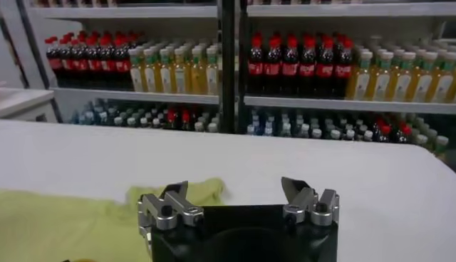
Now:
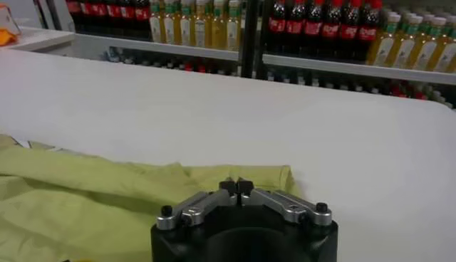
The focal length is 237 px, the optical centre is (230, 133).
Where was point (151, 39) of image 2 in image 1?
[133, 89]
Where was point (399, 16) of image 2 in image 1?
[371, 53]
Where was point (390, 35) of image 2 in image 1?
[365, 71]
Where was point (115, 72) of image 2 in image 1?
[85, 137]
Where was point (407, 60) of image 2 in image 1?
[386, 92]
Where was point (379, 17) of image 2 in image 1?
[352, 55]
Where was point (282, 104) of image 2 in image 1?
[257, 163]
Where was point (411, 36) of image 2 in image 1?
[385, 71]
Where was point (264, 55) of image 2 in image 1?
[246, 97]
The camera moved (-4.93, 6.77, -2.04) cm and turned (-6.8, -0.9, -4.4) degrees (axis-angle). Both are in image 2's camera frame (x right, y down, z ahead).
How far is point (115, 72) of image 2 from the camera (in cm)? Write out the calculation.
In image 1: (85, 137)
Lens distortion: small
Corrected for the turn = (85, 137) rotated by (6.8, 0.9, 4.4) degrees = (90, 98)
Disparity in y = 98 - 72 = 26 px
Pixels from centre = 98 - 133 = -35 px
Depth = (focal length * move down - pixels from centre * move ahead) / disparity = (237 * 6.77 - (-35) * (-2.04)) / 26 = (1604.49 - 71.4) / 26 = 1533.09 / 26 = 59.0 cm
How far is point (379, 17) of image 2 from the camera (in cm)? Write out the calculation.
In image 1: (352, 55)
Lens distortion: small
Corrected for the turn = (352, 55) rotated by (6.8, 0.9, 4.4) degrees = (370, 32)
Disparity in y = 32 - 17 = 15 px
Pixels from centre = 32 - 133 = -101 px
Depth = (focal length * move down - pixels from centre * move ahead) / disparity = (237 * 6.77 - (-101) * (-2.04)) / 15 = (1604.49 - 206.04) / 15 = 1398.45 / 15 = 93.2 cm
